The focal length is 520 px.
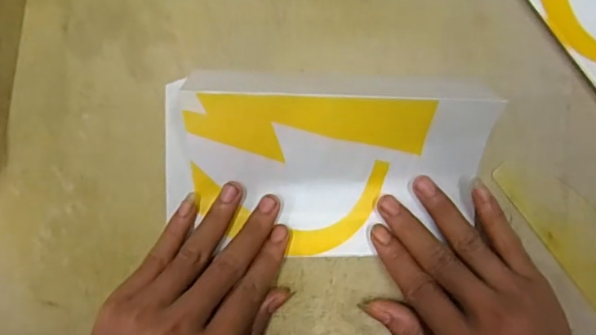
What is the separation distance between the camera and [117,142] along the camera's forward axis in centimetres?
32.4

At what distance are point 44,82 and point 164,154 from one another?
0.084 meters

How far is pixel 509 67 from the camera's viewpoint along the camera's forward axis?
12.91 inches

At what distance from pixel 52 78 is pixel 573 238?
1.119 feet

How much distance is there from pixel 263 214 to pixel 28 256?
0.475 ft

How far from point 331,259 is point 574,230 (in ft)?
0.519

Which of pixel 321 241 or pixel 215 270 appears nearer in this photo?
pixel 215 270

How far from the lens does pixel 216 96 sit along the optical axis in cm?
27.6

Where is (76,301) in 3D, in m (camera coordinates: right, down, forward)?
(-0.134, 0.081, 0.323)

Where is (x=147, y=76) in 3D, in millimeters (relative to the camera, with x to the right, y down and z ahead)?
(-92, -55, 325)

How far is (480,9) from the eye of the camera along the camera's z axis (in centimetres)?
32.7

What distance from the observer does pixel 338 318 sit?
32.6 centimetres

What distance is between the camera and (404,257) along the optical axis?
30.8 cm

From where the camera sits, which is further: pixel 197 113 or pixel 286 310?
pixel 286 310

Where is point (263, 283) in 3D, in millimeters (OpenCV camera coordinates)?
(-20, 67, 302)

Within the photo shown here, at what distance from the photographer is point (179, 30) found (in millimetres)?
326

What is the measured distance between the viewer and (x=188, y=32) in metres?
0.325

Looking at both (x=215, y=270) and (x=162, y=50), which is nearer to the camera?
(x=215, y=270)

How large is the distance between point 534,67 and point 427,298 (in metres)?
0.161

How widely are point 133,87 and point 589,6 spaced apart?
0.289 m

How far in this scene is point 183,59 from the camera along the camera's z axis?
12.79 inches
